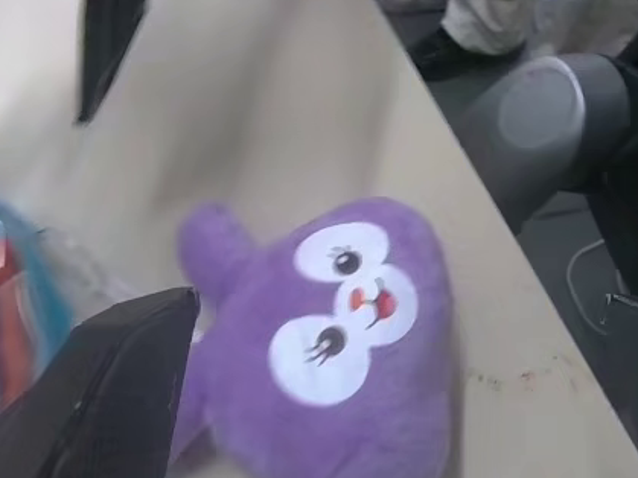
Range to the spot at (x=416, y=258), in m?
0.171 m or so.
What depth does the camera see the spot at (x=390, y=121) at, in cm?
Roughly 23.8 cm from the viewpoint.
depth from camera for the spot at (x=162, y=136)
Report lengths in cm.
Roughly 24.0 cm from the viewpoint.
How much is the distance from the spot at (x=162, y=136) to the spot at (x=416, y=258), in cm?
It's about 12.1 cm.
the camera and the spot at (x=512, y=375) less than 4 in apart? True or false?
false
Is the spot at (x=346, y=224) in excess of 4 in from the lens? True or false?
true
